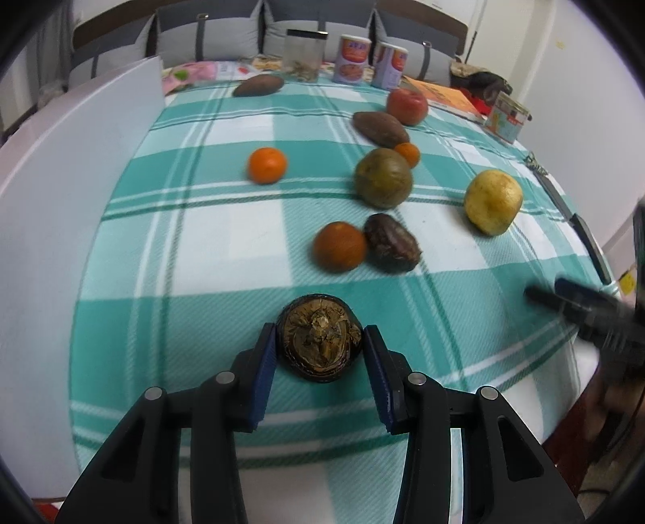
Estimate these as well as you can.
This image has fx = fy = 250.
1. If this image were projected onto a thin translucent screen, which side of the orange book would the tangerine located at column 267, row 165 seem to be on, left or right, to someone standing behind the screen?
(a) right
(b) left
(a) right
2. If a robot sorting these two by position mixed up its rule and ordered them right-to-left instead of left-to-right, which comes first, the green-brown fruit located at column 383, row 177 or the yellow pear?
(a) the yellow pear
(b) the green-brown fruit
(a) the yellow pear
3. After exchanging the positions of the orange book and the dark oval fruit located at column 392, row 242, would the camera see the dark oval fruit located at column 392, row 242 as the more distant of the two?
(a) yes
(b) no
(a) yes
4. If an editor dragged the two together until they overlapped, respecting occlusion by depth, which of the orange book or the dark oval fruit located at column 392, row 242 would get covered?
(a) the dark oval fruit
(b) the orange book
(b) the orange book
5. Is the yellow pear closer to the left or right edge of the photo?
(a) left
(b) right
(b) right
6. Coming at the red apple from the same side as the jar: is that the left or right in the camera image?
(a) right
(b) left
(b) left
